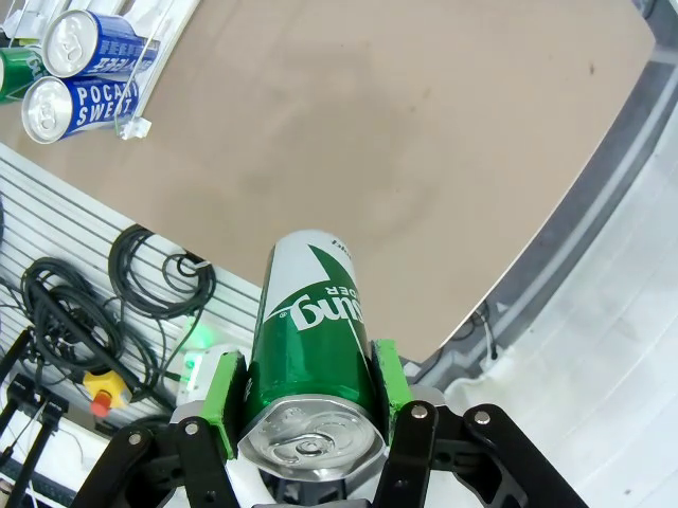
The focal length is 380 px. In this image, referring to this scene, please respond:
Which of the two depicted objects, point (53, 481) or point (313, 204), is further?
point (53, 481)

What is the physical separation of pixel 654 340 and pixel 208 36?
4.847 ft

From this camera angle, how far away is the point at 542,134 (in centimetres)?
39.7

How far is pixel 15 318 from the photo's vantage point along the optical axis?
58.3 centimetres

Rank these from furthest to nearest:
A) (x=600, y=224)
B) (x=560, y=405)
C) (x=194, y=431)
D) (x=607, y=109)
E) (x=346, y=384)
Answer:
(x=600, y=224) → (x=560, y=405) → (x=607, y=109) → (x=346, y=384) → (x=194, y=431)

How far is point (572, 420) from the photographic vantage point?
1.170m

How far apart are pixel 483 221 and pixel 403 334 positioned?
0.599 feet

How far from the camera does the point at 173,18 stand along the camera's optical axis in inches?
11.75

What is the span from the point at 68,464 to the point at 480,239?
3.485 feet

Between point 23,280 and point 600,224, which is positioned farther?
point 600,224

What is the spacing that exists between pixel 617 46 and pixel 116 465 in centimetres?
59.8

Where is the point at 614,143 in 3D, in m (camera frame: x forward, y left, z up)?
(1.319, -1.203, 0.521)

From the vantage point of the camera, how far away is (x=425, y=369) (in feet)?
5.571

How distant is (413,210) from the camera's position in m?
0.426

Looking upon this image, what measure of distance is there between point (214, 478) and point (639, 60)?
612 mm

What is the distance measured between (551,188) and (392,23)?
0.277 m

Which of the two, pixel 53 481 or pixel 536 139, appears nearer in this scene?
pixel 536 139

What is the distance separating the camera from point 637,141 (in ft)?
4.276

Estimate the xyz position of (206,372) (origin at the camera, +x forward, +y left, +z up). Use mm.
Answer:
(589, 220, -180)

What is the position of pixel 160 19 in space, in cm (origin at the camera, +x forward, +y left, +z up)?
(29.6, 17.7, 24.0)

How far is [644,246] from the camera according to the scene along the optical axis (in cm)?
118.6

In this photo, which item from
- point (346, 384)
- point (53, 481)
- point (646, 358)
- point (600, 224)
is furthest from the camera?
point (600, 224)

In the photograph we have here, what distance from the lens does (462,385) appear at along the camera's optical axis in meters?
1.686
